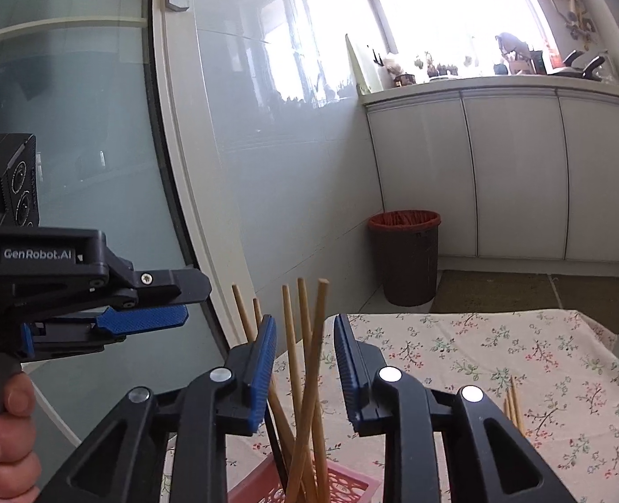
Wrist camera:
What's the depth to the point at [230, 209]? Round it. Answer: ~15 inches
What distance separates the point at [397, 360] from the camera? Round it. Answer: ~14 inches
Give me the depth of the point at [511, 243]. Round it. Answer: ~34 inches
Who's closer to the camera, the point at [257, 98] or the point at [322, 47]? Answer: the point at [257, 98]
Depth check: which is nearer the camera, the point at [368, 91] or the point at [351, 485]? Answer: the point at [351, 485]
